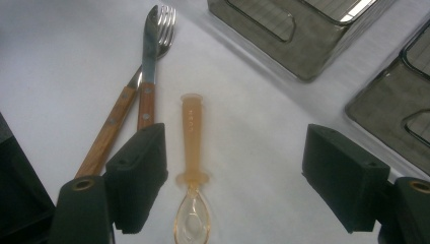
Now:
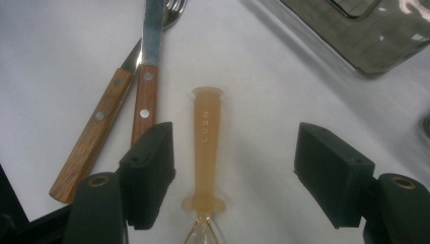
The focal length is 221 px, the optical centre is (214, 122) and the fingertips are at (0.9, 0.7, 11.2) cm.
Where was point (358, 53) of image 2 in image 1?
[296, 65]
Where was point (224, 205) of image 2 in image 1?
[208, 178]
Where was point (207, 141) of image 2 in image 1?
[193, 131]
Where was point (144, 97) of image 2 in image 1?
[145, 105]
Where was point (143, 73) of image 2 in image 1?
[143, 88]
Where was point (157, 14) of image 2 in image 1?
[152, 48]
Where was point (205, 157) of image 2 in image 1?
[191, 142]
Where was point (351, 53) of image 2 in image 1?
[292, 66]
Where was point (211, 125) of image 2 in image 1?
[195, 120]
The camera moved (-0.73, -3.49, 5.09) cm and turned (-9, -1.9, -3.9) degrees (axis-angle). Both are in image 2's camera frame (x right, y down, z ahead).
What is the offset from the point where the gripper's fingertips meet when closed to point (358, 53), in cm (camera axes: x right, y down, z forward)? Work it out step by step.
Match in image 1: (296, 65)
Lens distortion: small
Without the rotation = (296, 65) rotated by (9, 1.9, 3.9) degrees = (314, 32)
Disparity in x = 314 - 358 = -44 px
Pixels from centre = 314 - 214 = 100 px
Depth = (focal length * move right - pixels from centre * move ahead) / disparity = (221 * (-0.73) - 100 * 5.09) / (-44) = (-161.33 - 509) / (-44) = -670.33 / (-44) = 15.2 cm
Right of the camera = (x - centre x) * depth / focal length = (358 - 214) * 15.2 / 221 = 9.9 cm
Down from the camera = (y - centre y) * depth / focal length = (53 - 122) * 15.2 / 221 = -4.7 cm
From the fingertips = (right, down, depth) - fingertips = (9.9, -4.7, 15.2) - (0.9, 0.7, 11.2) = (9.0, -5.4, 4.0) cm
Between the fingers? no
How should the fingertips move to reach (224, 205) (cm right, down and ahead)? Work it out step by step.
Match in image 1: (208, 178)
Lens distortion: small
Without the rotation = (208, 178) rotated by (9, 1.9, 3.9) degrees = (213, 142)
Disparity in y = 142 - 205 = -63 px
Pixels from centre = 142 - 122 = 20 px
Depth = (focal length * move down - pixels from centre * move ahead) / disparity = (221 * (-3.49) - 20 * 5.09) / (-63) = (-771.29 - 101.8) / (-63) = -873.09 / (-63) = 13.9 cm
Right of the camera = (x - centre x) * depth / focal length = (224 - 214) * 13.9 / 221 = 0.6 cm
Down from the camera = (y - centre y) * depth / focal length = (205 - 122) * 13.9 / 221 = 5.2 cm
From the fingertips = (right, down, depth) - fingertips = (0.6, 5.2, 13.9) - (0.9, 0.7, 11.2) = (-0.3, 4.5, 2.7) cm
Between the fingers? no
